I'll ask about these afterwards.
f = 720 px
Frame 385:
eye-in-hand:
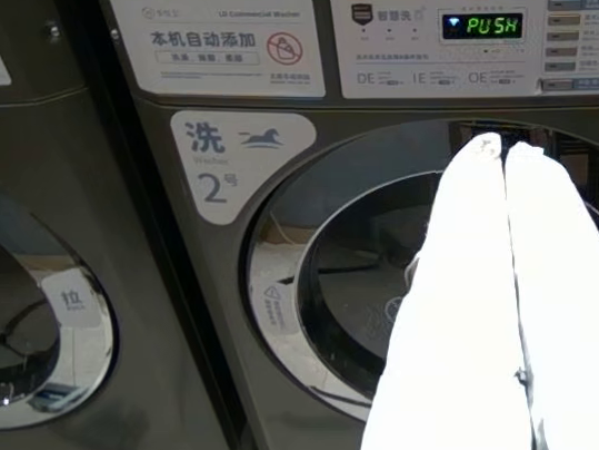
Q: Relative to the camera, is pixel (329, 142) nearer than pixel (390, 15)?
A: No.
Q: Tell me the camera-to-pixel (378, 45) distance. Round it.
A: 66 cm.
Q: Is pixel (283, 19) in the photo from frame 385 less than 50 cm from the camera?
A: No.
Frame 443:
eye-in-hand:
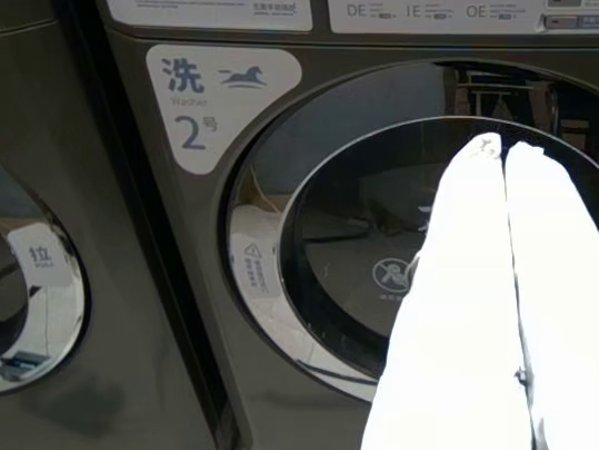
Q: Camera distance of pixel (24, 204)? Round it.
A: 89 cm.
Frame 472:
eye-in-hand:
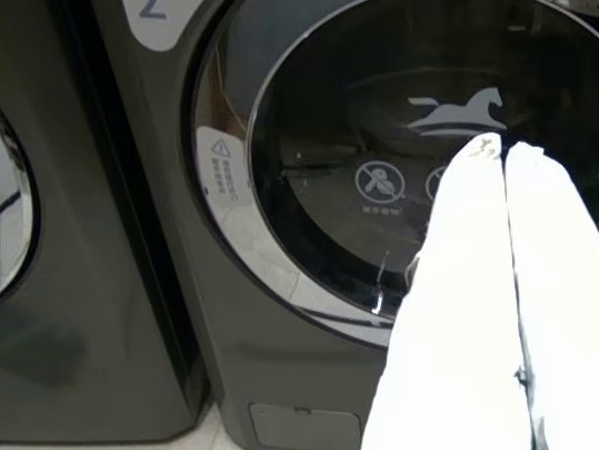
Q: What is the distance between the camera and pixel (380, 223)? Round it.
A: 81 cm.
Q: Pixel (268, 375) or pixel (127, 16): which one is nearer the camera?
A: Pixel (127, 16).
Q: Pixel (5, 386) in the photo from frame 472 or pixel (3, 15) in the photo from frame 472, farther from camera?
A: Pixel (5, 386) in the photo from frame 472.
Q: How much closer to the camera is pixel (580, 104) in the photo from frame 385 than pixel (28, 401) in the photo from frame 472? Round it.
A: 50 cm.
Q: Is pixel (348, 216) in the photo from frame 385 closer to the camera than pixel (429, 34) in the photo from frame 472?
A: No.
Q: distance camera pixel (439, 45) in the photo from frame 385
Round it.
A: 64 cm.
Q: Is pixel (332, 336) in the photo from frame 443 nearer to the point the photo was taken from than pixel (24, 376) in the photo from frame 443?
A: Yes.
